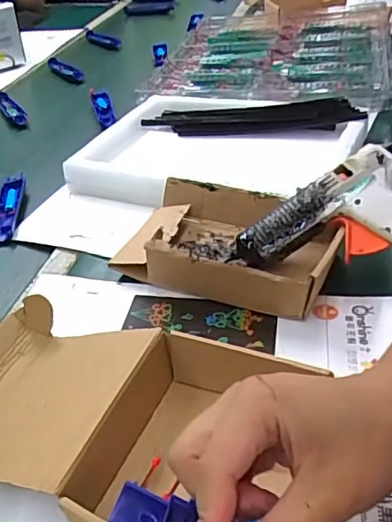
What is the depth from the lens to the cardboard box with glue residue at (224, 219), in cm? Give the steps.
Edge pixels: (143, 224), (330, 270)
Physical size across the view ≈ 21.0 cm
Size in pixels = √((330 - 143)² + (270 - 224)²) = 193 px
Focal length ≈ 530 px
Depth = focal length × physical size / size in pixels = 530 × 21.0 / 193 = 57.7 cm
